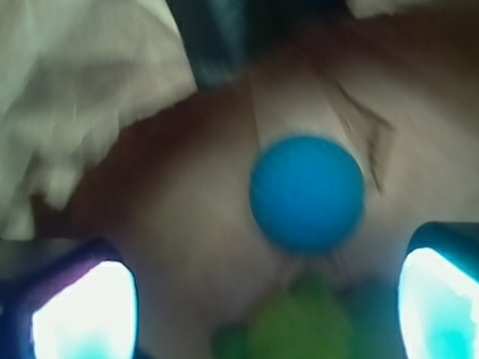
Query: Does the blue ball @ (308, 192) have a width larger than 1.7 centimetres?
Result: yes
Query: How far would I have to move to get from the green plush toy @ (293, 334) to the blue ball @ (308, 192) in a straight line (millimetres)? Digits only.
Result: 47
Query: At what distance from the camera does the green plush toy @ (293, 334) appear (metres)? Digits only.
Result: 0.113
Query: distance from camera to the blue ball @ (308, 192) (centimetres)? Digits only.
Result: 11.4
